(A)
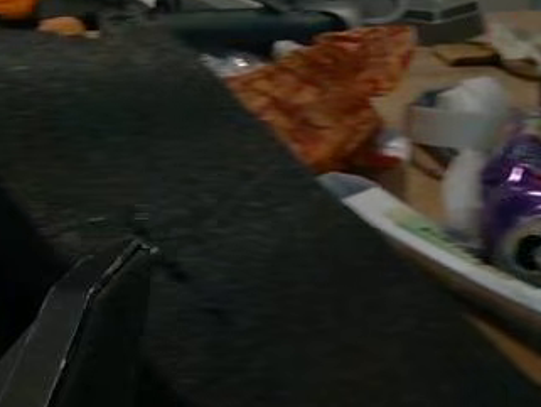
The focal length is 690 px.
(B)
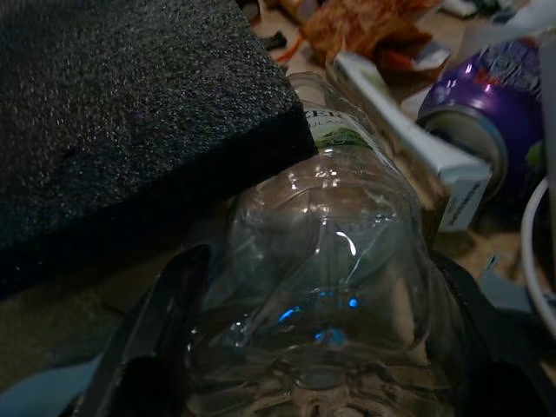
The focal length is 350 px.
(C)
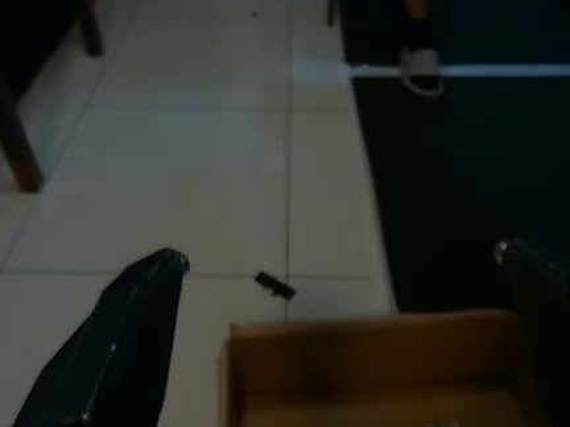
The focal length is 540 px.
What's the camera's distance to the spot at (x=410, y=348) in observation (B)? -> Looks like 7.6 centimeters.
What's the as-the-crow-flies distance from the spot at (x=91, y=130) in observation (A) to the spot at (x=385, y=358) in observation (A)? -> The distance is about 11.7 centimeters.
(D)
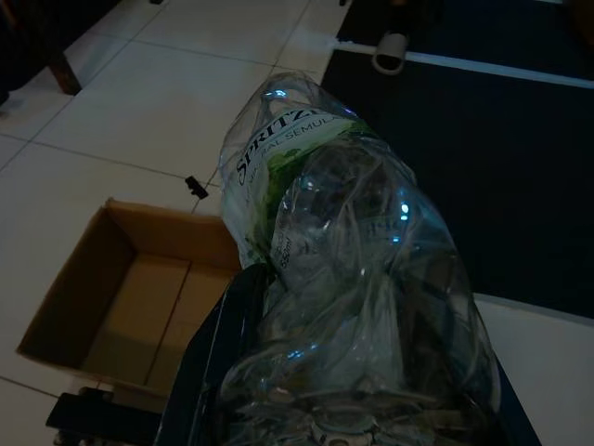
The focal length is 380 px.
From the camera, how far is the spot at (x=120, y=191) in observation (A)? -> It's about 20.6 centimeters away.
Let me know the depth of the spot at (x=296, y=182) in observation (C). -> About 115.7 centimeters from the camera.
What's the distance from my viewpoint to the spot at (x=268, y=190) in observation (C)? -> About 114.1 centimeters.
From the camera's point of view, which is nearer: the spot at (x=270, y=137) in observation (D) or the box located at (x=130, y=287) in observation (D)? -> It's the spot at (x=270, y=137) in observation (D).
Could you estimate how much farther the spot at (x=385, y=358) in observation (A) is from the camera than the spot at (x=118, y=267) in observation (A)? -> Around 12.4 centimeters deeper.
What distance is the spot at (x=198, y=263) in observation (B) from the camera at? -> That's 8.8 centimeters.
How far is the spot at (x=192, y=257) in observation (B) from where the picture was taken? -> 8.9 centimeters.
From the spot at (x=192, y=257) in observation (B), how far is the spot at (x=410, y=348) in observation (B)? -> Around 5.5 centimeters, point to point.
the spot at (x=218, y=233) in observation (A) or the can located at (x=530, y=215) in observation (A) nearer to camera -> The spot at (x=218, y=233) in observation (A) is closer to the camera.
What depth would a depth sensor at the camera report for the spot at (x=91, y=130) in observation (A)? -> I'd say 21.8 centimeters.
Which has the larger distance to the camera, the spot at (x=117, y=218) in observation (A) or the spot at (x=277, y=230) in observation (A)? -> Probably the spot at (x=277, y=230) in observation (A).
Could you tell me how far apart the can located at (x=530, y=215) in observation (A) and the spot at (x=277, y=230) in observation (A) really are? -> Just about 16.1 centimeters.
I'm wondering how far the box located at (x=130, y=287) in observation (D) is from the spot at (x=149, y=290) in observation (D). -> Somewhere around 4.3 centimeters.
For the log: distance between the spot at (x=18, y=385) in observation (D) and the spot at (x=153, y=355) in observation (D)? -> Close to 25.3 centimeters.
